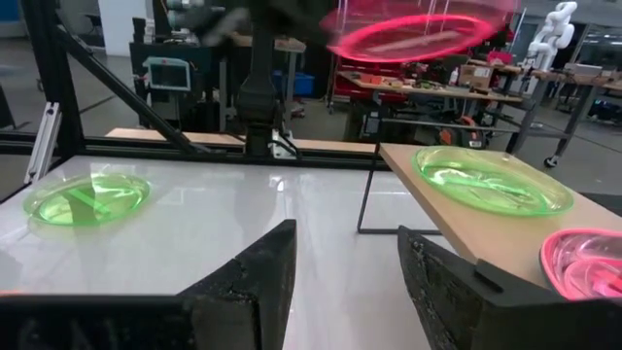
Operator: the depth at the point at 589,217? Tell me briefly.
Robot: Maybe 295 mm.
Operator: please estimate depth for the point at 14,167
Tell me briefly.
Robot: Looks like 552 mm.
Operator: Give me the range from the camera to the point at 412,84. Tell me briefly.
Robot: Estimated at 3088 mm.
Operator: How far does the point at 548,75 lie from the point of view of this shot? Tell me briefly.
Robot: Estimated at 2824 mm.
Operator: Say how far the point at 548,75 is from the point at 589,217. Tell me briefly.
Robot: That's roughly 3297 mm.
Operator: Is it the case that the point at 82,168 is closer to the camera than the point at 289,268? (Y/N)
Robot: N
